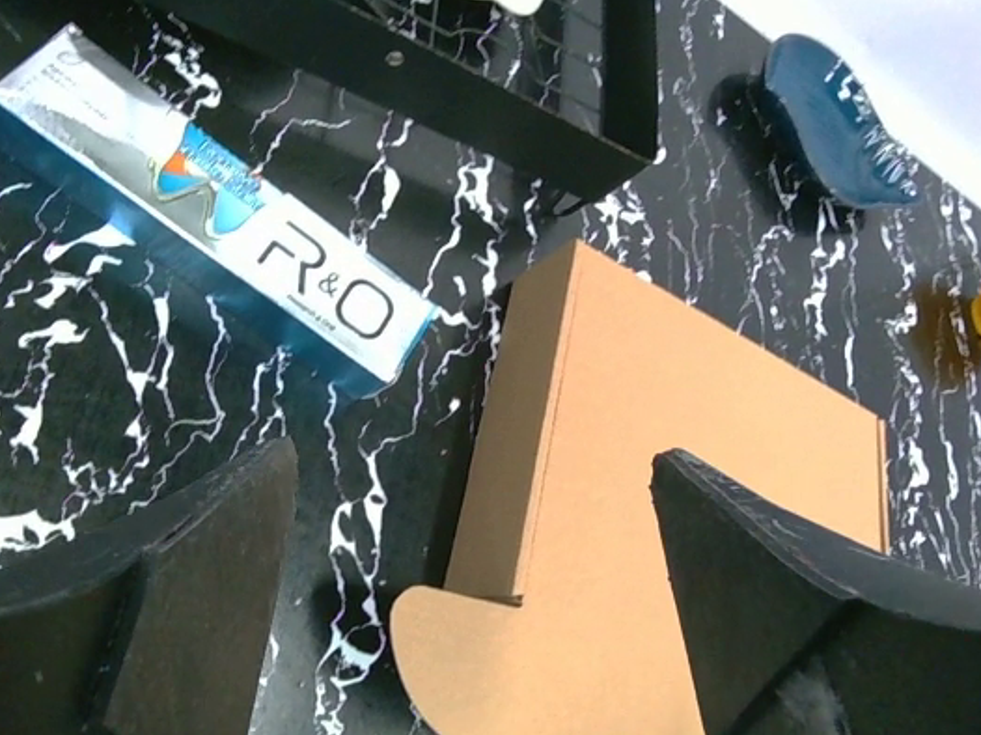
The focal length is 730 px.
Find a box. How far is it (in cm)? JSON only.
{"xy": [69, 114], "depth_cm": 27.3}
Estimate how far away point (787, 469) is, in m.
0.41
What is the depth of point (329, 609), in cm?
31.6
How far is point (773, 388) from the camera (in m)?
0.42
